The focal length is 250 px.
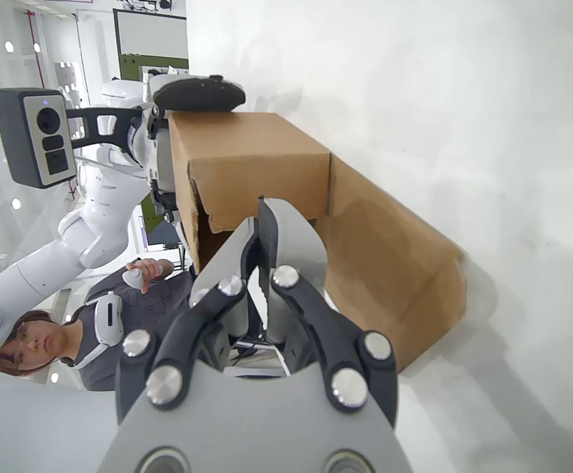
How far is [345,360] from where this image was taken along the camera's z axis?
6.5 centimetres

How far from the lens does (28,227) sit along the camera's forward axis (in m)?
4.46

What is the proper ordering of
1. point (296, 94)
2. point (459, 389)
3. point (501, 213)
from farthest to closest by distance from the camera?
point (296, 94), point (459, 389), point (501, 213)

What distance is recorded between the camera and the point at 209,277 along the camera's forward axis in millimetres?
94

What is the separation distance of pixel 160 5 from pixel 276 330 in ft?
19.06

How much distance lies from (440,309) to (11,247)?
658.7cm

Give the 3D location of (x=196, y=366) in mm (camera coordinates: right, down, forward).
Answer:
(-23, 33, 63)

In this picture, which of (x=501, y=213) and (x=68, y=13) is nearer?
(x=501, y=213)

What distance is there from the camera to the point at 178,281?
0.89 m

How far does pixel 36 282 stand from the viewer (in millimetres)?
398

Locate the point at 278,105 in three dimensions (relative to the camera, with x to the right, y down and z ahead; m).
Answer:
(-0.007, -0.099, 0.177)

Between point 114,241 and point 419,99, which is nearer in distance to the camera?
point 419,99

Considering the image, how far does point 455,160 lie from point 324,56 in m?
0.09

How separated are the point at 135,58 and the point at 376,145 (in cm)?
90.0

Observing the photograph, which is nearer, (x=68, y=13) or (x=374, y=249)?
(x=374, y=249)

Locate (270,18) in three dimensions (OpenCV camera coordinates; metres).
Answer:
(-0.012, -0.163, 0.163)

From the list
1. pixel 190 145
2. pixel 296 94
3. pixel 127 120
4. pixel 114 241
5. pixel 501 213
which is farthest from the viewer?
pixel 114 241

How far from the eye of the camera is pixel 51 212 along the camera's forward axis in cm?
508.7

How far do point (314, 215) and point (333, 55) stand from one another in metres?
0.09

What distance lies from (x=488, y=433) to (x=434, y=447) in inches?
1.29

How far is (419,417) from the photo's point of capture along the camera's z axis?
11.2 cm

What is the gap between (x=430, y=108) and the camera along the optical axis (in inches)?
3.19

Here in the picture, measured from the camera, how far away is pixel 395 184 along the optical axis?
3.96 inches
